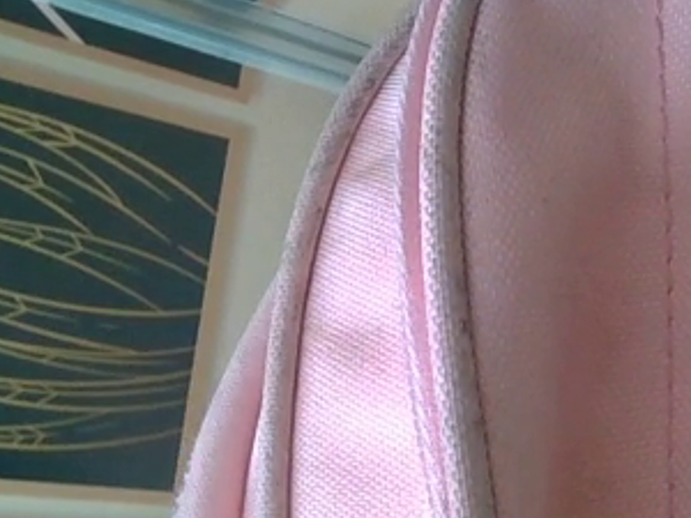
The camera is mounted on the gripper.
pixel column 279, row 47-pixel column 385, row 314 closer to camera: pixel column 385, row 314
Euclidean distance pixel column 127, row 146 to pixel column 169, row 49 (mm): 90
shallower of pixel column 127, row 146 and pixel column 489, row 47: pixel column 489, row 47
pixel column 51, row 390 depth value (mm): 751
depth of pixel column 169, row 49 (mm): 805
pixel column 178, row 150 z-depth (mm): 802
